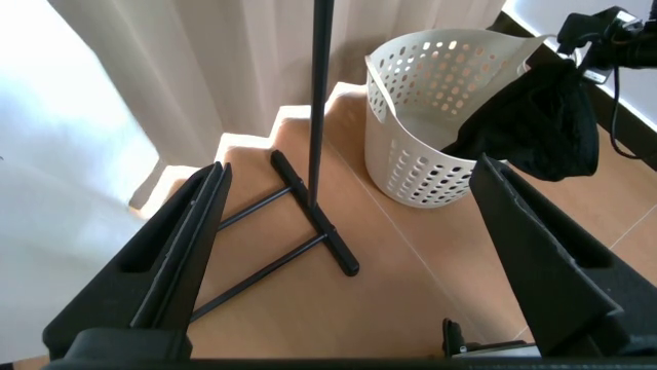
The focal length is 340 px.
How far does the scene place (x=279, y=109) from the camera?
103.0cm

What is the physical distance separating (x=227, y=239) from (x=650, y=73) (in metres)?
1.281

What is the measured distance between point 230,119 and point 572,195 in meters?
1.022

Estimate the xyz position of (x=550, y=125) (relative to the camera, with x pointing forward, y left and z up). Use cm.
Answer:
(62.8, -42.7, 11.0)

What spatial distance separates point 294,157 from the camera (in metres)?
1.001

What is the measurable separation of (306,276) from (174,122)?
47.3 cm

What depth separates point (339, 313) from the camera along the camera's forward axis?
31.38 inches

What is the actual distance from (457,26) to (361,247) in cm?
84.1

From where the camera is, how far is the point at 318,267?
84.6 centimetres

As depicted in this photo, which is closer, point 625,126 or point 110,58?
point 110,58

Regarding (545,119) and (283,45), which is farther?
(283,45)

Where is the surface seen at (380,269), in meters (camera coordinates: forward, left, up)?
(0.853, -0.141, -0.218)

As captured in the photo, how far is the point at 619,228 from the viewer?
0.951m

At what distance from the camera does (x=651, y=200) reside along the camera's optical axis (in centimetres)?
100.2

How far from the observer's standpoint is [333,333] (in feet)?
2.548

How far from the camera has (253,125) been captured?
92.6 centimetres

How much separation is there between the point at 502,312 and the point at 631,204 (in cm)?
57.3

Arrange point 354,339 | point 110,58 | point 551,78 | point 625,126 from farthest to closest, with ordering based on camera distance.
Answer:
point 625,126
point 354,339
point 551,78
point 110,58

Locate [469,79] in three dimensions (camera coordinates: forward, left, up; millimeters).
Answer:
(912, -395, 286)

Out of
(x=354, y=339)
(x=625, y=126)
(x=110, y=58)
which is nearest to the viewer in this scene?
(x=110, y=58)

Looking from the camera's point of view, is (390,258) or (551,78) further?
(390,258)

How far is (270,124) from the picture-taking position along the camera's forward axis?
3.204 ft

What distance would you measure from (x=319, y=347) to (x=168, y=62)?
673 millimetres
